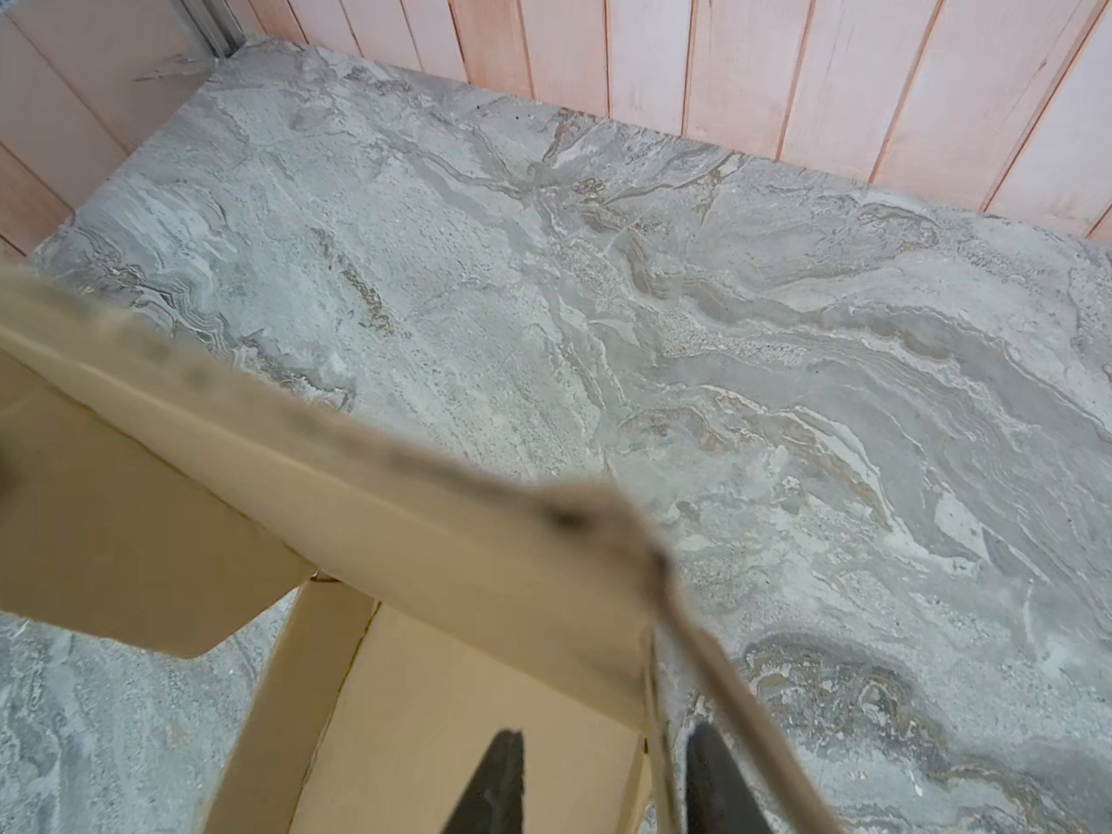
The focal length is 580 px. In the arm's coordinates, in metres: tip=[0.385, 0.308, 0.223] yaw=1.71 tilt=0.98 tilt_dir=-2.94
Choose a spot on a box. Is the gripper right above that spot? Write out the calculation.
Box: at (106, 532)
Where the gripper would land: (640, 765)
Offset right in the image ≈ -0.129 m
Offset up in the image ≈ 0.050 m
Image right, in the arm's axes = (cos(yaw), sin(yaw)) = (cos(1.71), sin(1.71)) = (-0.139, 0.990)
Image up, in the arm's axes = (-sin(yaw), cos(yaw)) = (-0.990, -0.139)
Move = offset right × image right + offset up × image up = -0.129 × (-0.139, 0.990) + 0.050 × (-0.990, -0.139) = (-0.032, -0.135) m
Goal = tip + move = (0.385, 0.308) + (-0.032, -0.135) = (0.353, 0.173) m
Distance to move = √((-0.032)² + (-0.135)²) = 0.139 m
Lined up (within 0.02 m)? 0.139 ≥ 0.02, so no
